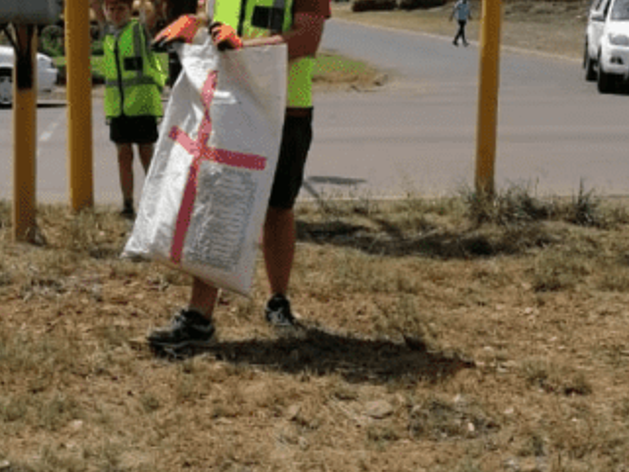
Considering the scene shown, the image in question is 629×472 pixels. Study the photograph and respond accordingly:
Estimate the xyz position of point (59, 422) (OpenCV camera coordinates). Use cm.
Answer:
(-86, 63, 444)

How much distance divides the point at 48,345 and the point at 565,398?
6.61 ft

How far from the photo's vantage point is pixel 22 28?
6.72m

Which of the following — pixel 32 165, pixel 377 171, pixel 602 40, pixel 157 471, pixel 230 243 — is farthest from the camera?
pixel 602 40

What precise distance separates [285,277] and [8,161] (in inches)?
290

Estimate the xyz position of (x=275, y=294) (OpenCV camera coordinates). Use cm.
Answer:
(-17, 25, 562)

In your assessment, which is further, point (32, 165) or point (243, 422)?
point (32, 165)

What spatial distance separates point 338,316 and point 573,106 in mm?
13404

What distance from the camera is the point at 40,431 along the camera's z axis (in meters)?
4.36

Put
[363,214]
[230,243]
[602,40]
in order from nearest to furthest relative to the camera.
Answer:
1. [230,243]
2. [363,214]
3. [602,40]

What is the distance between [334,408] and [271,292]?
1196 mm

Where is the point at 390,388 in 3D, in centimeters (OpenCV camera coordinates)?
(28, 56, 483)

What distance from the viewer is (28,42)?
268 inches

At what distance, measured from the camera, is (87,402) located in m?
4.65

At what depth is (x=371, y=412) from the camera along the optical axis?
15.1ft

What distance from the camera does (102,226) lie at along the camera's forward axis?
24.9ft

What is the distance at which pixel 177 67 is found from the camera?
802 cm

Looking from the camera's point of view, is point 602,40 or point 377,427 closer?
point 377,427

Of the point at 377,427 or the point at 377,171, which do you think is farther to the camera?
the point at 377,171

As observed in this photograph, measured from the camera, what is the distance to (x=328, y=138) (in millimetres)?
14451

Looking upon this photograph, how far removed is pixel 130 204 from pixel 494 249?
253 centimetres

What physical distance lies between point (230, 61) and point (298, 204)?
372cm

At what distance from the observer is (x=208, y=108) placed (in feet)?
16.8
